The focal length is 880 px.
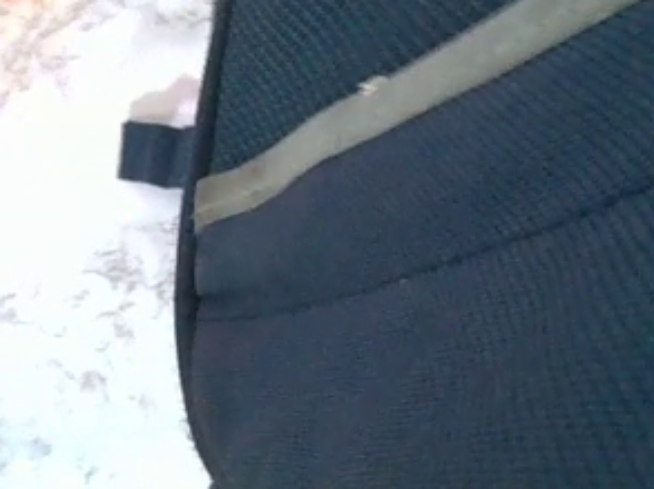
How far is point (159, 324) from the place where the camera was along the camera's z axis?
36.0 centimetres

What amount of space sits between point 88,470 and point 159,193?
0.453ft

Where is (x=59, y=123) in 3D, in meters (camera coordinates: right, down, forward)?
(-0.129, -0.058, 0.422)

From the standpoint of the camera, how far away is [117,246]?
383 millimetres

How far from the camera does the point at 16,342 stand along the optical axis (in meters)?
0.46

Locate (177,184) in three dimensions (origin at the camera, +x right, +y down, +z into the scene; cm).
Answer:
(-5.9, -2.4, 34.5)

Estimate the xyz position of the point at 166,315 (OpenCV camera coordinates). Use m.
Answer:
(-0.065, 0.029, 0.356)

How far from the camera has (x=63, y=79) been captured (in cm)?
41.8

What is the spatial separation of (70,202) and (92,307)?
53mm

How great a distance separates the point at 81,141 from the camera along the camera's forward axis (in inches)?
15.98

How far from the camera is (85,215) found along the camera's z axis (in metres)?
0.40

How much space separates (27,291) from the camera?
0.45 metres

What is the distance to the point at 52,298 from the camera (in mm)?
428

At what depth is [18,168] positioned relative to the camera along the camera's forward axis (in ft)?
1.49
